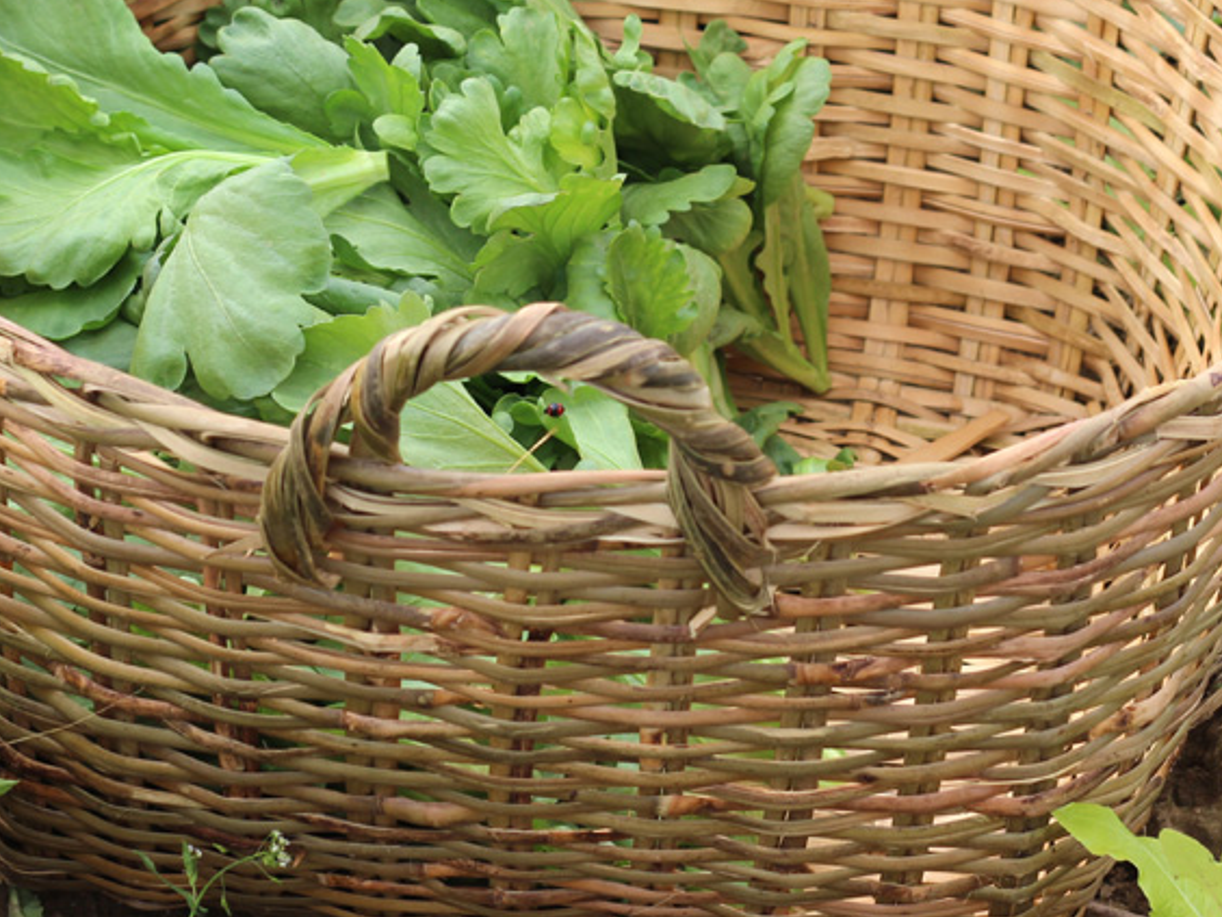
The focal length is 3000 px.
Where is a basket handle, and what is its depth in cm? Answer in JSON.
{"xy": [547, 352], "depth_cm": 72.7}
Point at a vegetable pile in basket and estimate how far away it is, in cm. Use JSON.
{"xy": [382, 181], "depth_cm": 97.7}
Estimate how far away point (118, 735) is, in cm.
84.4
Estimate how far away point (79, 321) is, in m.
0.915
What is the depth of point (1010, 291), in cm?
108.4
